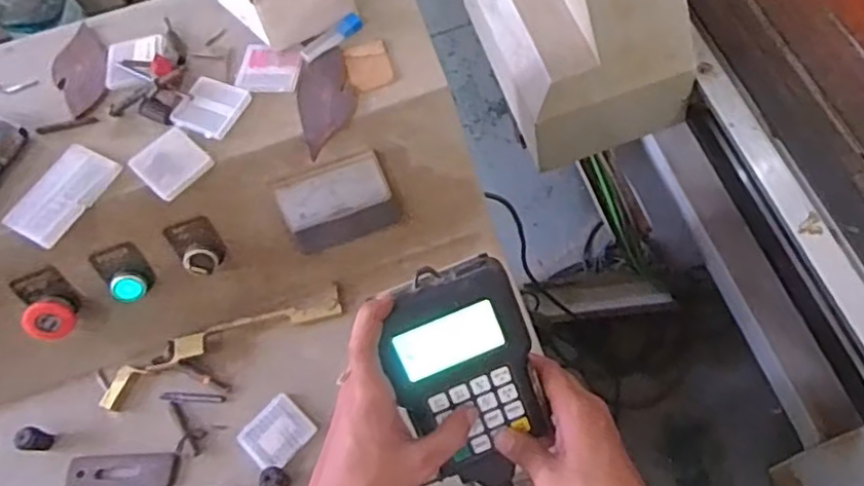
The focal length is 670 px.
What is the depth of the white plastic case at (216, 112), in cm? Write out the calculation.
Edge pixels: (182, 95), (239, 118)
True size ~ 5.6 cm
Apparent size = sqrt((239 - 182)**2 + (118 - 95)**2) = 61 px
Depth = focal length * true size / apparent size = 670 * 5.6 / 61 = 61.5 cm
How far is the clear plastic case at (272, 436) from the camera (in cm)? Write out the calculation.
Edge pixels: (251, 459), (302, 409)
True size ~ 6.6 cm
Apparent size = sqrt((302 - 251)**2 + (459 - 409)**2) = 71 px
Depth = focal length * true size / apparent size = 670 * 6.6 / 71 = 62.3 cm
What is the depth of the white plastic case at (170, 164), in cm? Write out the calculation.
Edge pixels: (145, 185), (195, 142)
True size ~ 5.8 cm
Apparent size = sqrt((195 - 145)**2 + (185 - 142)**2) = 66 px
Depth = focal length * true size / apparent size = 670 * 5.8 / 66 = 58.9 cm
